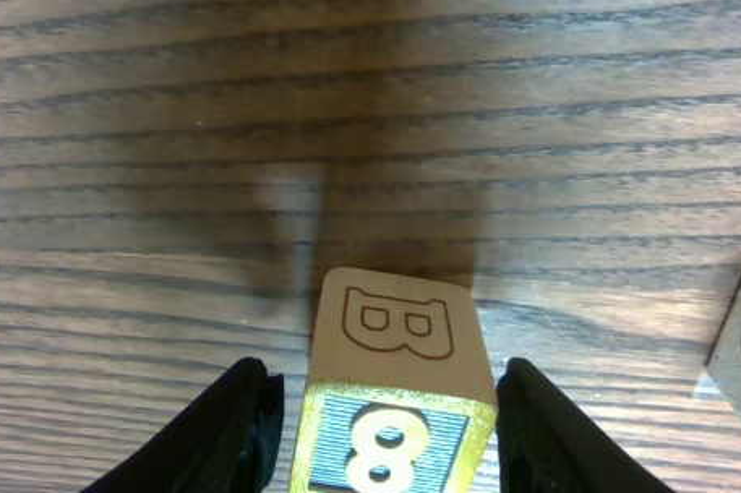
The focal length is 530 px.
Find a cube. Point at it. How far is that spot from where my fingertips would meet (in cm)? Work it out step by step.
Where the fingertips would meet: at (365, 388), depth ~ 9.5 cm
Cube: at (399, 388), depth ~ 7.7 cm
Forward = object depth - fingertip depth = 7.7 - 9.5 = -1.8 cm
Right of the fingertips ~ 0.5 cm
Down from the fingertips ~ -0.6 cm
Total distance = sqrt(forward**2 + right**2 + down**2) = sqrt((-1.8)**2 + 0.5**2 + (-0.6)**2) = 2.0 cm
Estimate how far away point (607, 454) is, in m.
0.063
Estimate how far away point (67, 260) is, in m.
0.106
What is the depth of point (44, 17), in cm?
8.6
